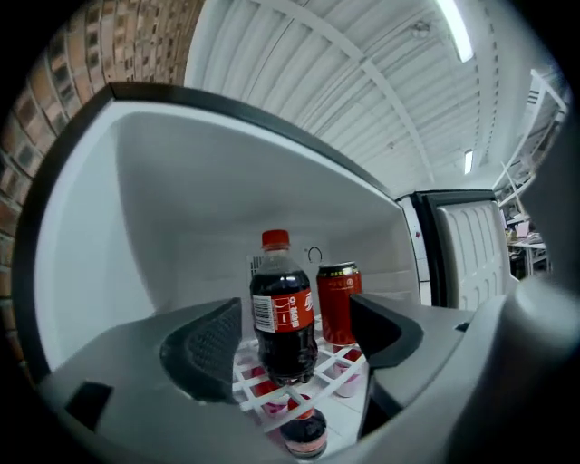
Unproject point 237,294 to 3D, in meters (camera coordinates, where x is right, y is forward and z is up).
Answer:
(-0.092, 0.214, -0.109)

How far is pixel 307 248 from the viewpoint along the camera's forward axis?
325 mm

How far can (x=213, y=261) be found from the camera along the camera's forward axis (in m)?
0.206

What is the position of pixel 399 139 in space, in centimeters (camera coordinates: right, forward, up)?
(178.1, 165.6, 151.7)

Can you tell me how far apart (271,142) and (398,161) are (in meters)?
3.334

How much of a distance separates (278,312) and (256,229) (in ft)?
0.435

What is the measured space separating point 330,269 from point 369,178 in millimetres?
124

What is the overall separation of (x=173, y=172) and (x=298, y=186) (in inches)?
3.65

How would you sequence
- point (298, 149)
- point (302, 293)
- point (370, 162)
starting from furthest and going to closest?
point (370, 162), point (302, 293), point (298, 149)

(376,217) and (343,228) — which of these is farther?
(343,228)

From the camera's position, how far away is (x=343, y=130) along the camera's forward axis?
5.141ft

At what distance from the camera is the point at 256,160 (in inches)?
3.13

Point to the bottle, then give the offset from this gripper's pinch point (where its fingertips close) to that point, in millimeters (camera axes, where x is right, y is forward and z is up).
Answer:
(284,316), offset (-14, -10, -17)

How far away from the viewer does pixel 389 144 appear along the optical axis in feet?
5.876

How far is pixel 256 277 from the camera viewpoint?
119mm

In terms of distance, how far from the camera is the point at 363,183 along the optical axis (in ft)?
0.424

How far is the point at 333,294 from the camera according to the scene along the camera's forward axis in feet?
0.521

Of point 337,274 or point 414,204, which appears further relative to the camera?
point 414,204
